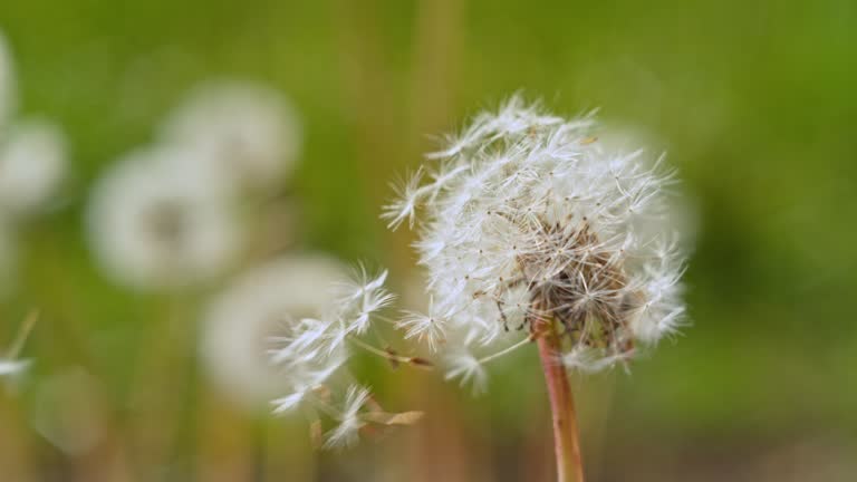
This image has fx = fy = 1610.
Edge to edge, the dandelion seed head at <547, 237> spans 4 cm.
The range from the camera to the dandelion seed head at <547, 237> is 22 cm.
